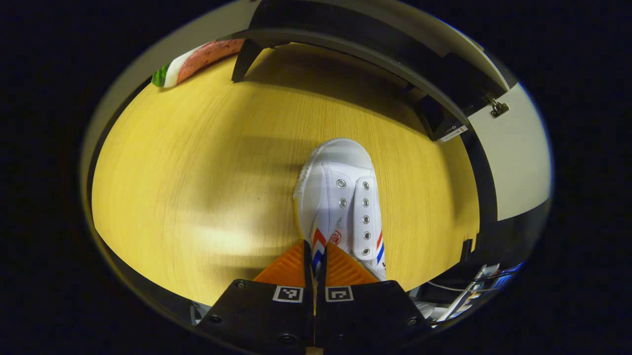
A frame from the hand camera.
When the surface at (318,267) and the surface at (375,91) are compared by camera distance, the farther is the surface at (375,91).
Seen from the camera, the surface at (336,94) lies at a depth of 22.0 centimeters.
The distance from the camera to the surface at (187,177) is 11.9 centimeters.
Checking the surface at (304,151) against the surface at (428,119), the farther from the camera turns out to be the surface at (428,119).
From the look of it, the surface at (426,112) is 29.1 centimeters from the camera.
